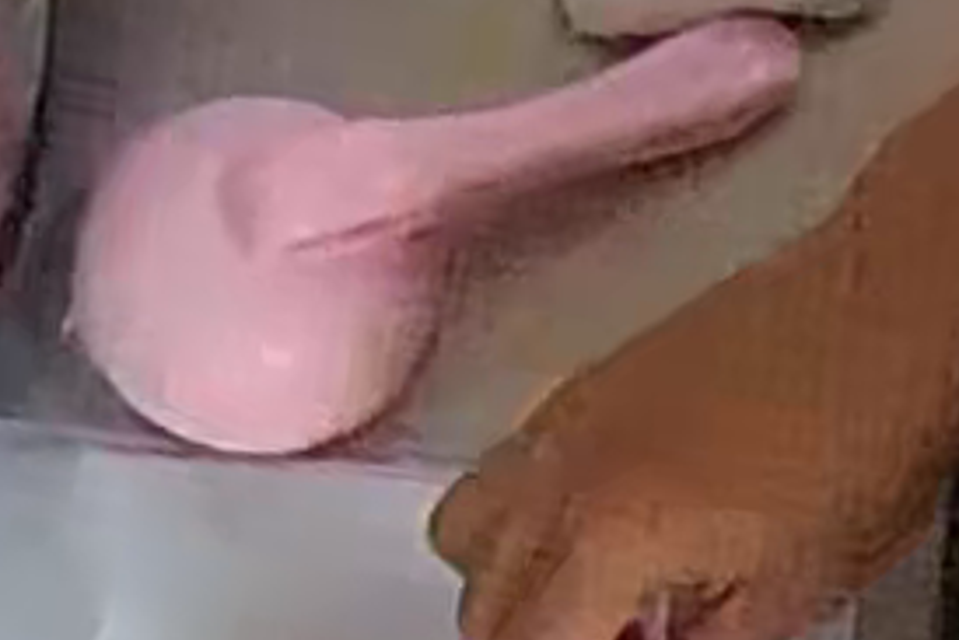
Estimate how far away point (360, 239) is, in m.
0.53
